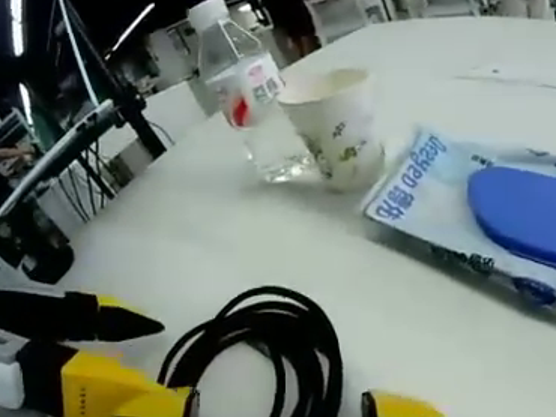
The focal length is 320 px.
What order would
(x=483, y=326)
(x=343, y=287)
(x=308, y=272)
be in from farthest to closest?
(x=308, y=272) → (x=343, y=287) → (x=483, y=326)

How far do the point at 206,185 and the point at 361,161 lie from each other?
205mm

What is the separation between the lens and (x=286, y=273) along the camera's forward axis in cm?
20.1

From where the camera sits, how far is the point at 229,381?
0.498 ft

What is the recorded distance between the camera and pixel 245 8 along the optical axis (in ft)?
15.578

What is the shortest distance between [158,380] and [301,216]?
6.07 inches

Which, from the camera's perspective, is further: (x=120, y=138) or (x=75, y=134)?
(x=120, y=138)

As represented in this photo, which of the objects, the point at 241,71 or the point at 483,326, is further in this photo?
the point at 241,71

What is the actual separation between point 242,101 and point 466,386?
0.240 meters

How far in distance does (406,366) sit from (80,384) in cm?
13.8

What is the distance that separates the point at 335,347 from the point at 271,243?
0.358 feet

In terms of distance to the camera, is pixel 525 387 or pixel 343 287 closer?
pixel 525 387

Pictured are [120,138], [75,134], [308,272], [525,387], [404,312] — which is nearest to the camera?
[525,387]

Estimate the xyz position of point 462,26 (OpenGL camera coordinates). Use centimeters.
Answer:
(44.6, 47.3, -59.3)

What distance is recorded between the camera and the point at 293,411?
0.117 m

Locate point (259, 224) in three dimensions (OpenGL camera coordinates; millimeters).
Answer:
(-15, -13, -258)

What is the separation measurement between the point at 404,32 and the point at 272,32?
140.05 inches

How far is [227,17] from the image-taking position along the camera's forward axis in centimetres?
22.7

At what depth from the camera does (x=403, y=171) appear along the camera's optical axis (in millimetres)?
199

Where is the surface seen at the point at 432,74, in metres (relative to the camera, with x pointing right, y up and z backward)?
(0.213, 0.196, -0.381)

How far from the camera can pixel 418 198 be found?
0.188 m

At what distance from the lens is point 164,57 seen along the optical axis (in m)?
5.047

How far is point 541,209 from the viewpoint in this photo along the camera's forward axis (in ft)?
0.447
